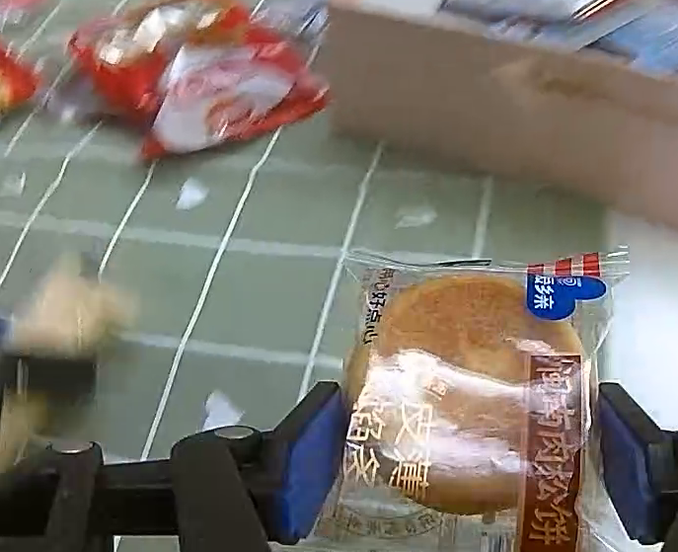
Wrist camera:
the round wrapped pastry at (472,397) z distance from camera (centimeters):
12.9
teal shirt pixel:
Not found.
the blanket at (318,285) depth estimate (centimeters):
Not visible.
